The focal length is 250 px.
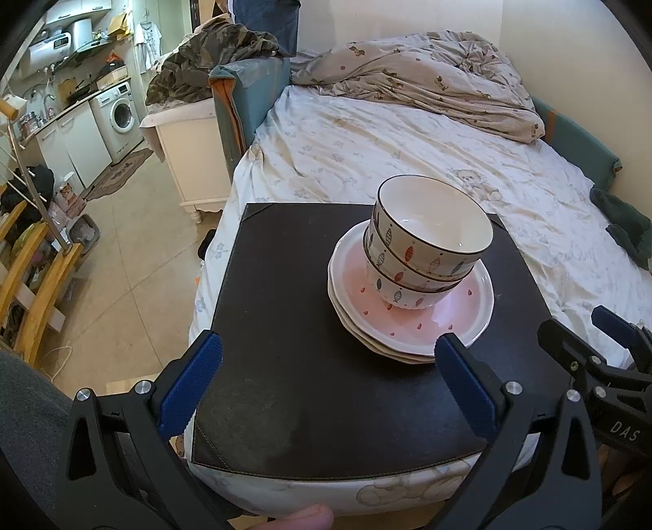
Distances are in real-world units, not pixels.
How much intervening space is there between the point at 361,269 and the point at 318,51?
1.366 metres

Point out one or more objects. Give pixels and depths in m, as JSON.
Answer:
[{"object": "bed", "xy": [366, 135], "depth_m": 0.605}, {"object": "black mat", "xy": [285, 326], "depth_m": 0.273}]

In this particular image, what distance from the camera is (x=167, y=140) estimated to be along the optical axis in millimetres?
717

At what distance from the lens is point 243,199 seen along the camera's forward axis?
0.419 m

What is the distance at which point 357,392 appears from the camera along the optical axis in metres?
0.227

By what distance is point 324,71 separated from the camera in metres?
0.996

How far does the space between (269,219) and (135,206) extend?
4.667 feet

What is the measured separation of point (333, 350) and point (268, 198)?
0.291 meters

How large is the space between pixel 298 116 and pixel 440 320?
711mm

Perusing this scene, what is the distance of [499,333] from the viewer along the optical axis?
26.4cm

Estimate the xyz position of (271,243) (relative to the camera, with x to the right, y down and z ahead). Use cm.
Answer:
(-8.2, -2.8, 35.7)

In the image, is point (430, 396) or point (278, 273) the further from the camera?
point (278, 273)

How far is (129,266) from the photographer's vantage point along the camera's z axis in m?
0.911

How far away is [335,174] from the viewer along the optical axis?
48.9 centimetres

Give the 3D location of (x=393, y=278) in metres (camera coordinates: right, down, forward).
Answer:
(0.057, 0.014, 0.213)

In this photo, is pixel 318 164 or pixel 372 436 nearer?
pixel 372 436

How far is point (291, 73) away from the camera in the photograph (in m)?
1.065

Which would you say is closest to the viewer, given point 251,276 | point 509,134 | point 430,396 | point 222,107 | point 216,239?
point 430,396
